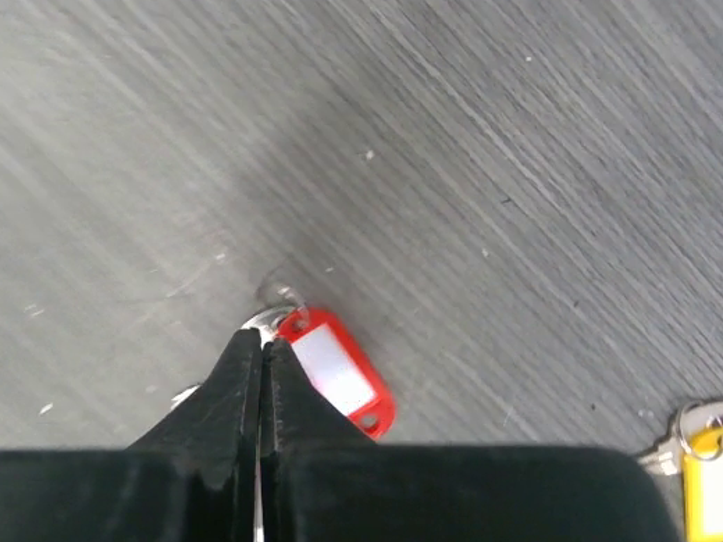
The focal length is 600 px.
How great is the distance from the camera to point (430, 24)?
0.553 feet

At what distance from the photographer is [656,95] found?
7.02 inches

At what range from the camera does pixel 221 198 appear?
0.570 ft

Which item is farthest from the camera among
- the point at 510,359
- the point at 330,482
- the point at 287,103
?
the point at 510,359

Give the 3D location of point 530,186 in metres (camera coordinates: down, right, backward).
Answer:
(-0.024, 0.047, -0.181)

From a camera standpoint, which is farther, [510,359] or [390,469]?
[510,359]

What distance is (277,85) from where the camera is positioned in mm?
168

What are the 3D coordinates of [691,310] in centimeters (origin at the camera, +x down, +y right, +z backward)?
(1.2, 9.7, -19.3)

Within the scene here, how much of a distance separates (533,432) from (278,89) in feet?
0.431

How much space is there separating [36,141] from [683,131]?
0.605ft

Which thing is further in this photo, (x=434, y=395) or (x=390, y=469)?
(x=434, y=395)

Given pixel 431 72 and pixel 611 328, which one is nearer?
pixel 431 72

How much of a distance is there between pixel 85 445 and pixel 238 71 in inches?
5.08

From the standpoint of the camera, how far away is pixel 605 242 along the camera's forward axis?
0.186 meters

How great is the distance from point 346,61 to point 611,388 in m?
0.127

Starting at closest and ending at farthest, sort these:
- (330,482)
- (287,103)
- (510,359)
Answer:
(330,482) → (287,103) → (510,359)

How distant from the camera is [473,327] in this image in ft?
0.620

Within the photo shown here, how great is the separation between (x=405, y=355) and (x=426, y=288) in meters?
0.022

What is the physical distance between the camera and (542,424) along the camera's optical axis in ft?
0.649

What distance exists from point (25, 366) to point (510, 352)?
15.3 centimetres

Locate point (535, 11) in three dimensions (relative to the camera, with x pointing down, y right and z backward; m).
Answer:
(-0.070, 0.046, -0.170)

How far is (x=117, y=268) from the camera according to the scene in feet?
0.576

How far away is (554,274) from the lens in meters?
0.187
